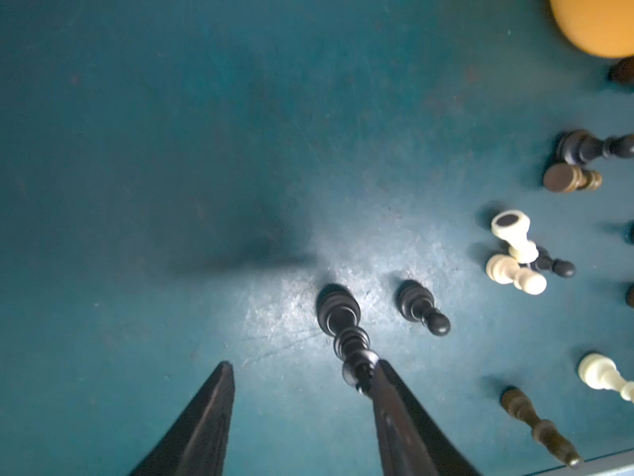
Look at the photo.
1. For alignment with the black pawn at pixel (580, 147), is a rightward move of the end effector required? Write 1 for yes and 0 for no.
1
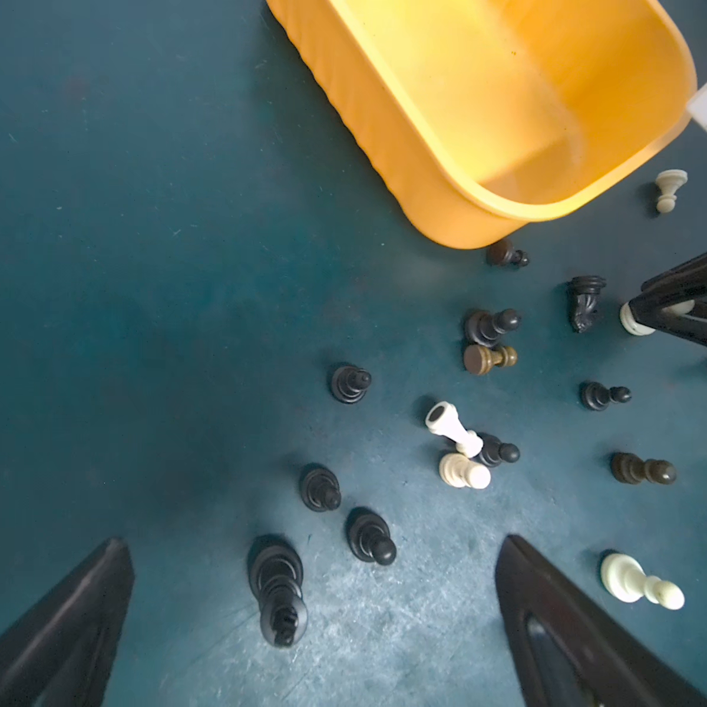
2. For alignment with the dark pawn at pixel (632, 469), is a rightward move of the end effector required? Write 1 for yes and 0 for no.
1
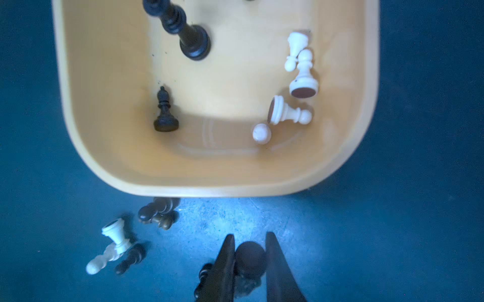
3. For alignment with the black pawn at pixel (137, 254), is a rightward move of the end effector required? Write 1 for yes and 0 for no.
0
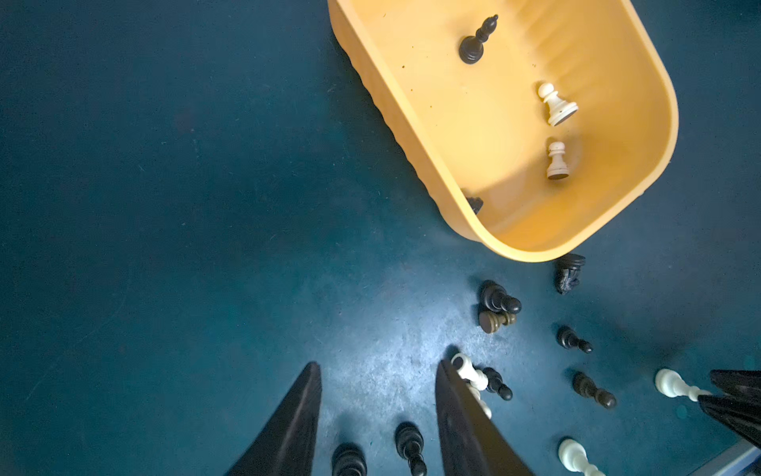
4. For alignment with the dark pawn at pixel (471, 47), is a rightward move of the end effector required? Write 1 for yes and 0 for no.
1
